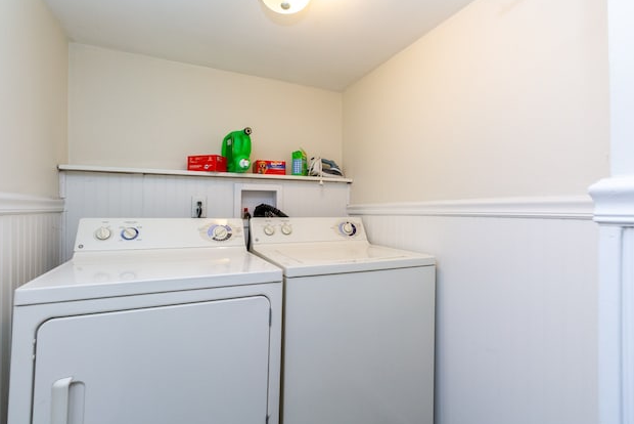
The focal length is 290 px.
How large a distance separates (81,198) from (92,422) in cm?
126

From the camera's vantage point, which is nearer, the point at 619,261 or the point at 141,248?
the point at 619,261

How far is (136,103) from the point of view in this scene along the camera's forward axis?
1778mm

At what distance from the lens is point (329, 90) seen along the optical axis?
232 cm

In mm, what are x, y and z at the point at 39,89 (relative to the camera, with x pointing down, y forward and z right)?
(-538, 1264, -1225)

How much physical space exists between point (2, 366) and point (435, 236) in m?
1.81

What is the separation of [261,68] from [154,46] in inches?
24.9

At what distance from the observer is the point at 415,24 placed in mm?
1472

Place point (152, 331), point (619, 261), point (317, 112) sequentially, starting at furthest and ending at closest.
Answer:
point (317, 112), point (152, 331), point (619, 261)

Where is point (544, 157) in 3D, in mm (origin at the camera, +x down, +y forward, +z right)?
(-194, 1035, 807)

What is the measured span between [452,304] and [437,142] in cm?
79

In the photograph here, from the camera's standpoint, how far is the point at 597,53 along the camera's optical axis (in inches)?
35.7

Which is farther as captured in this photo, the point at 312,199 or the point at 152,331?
the point at 312,199

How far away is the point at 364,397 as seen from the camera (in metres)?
1.19

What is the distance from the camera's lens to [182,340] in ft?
2.97

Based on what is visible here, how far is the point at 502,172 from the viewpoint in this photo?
1.17 m

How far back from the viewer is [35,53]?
48.2 inches

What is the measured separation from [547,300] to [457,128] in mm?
790

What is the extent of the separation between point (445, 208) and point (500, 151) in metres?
0.34

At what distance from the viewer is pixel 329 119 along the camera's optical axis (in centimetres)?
232

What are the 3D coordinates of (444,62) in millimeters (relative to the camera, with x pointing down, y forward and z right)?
(-728, 1427, 623)

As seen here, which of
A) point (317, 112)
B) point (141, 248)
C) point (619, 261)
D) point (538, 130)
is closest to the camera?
point (619, 261)

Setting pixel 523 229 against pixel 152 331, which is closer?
pixel 152 331
